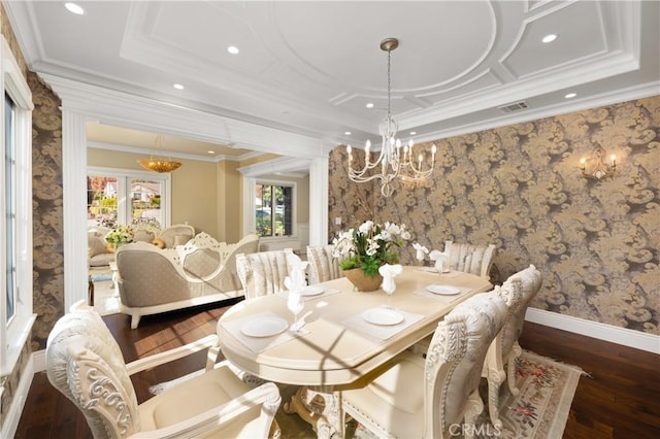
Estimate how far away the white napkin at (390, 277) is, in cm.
172.8
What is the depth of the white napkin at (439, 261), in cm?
250.6
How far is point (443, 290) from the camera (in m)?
2.087
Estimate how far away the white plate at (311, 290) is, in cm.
204.5
